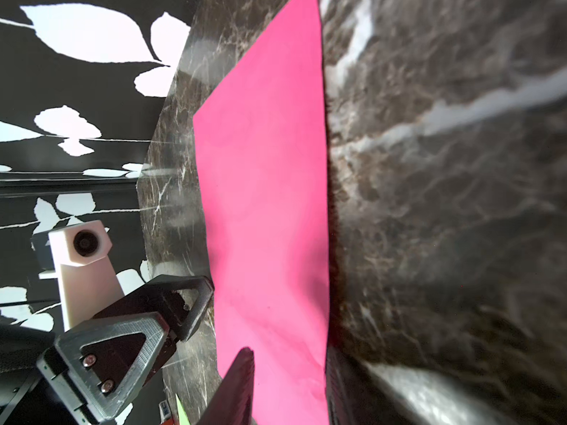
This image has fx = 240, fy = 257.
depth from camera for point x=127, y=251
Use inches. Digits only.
27.1
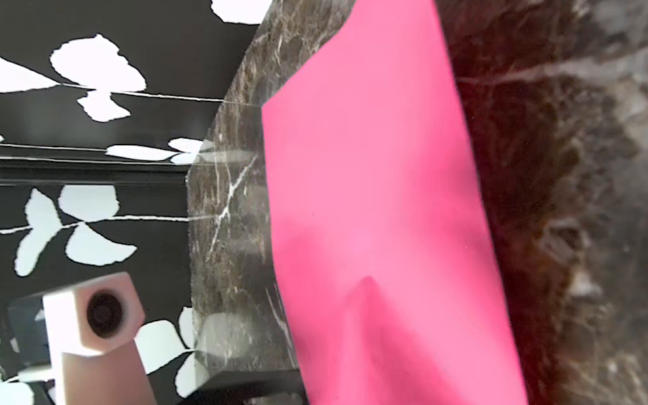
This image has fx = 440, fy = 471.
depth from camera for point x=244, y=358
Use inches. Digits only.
15.2
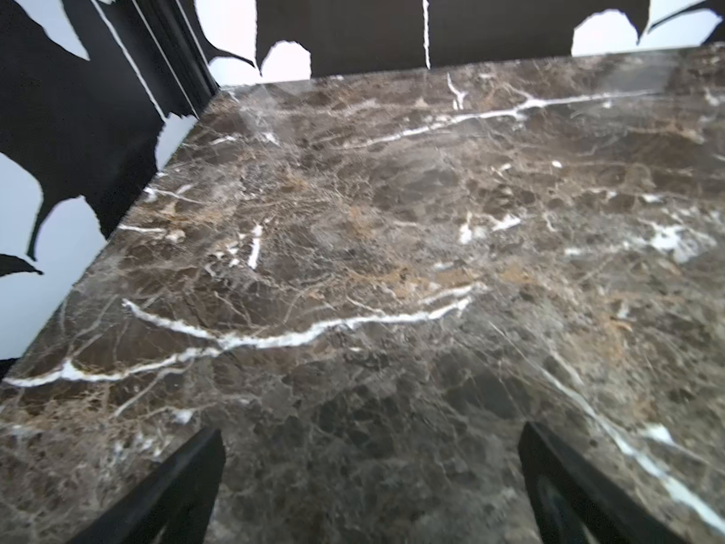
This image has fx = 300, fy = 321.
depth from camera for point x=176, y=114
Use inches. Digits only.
15.2
